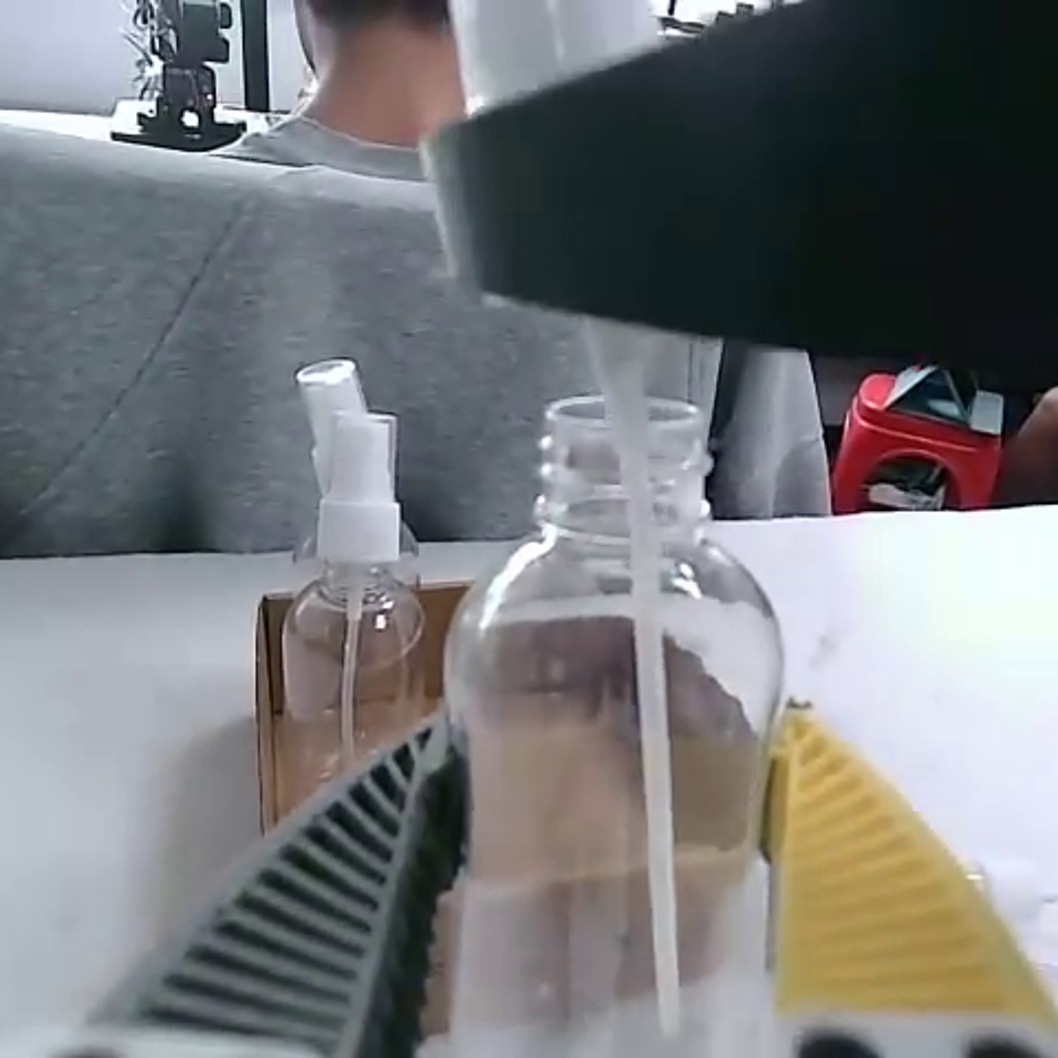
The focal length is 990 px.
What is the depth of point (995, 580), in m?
0.548
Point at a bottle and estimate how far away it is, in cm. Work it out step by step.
Location: (556, 975)
Edge pixels: (455, 727), (772, 727)
Apparent span = 772 - 455 = 317 px
True span ~ 3.7 cm
Distance = focal length * true span / apparent span = 990 * 3.7 / 317 = 11.6 cm
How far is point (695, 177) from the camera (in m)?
0.073
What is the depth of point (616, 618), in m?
0.106
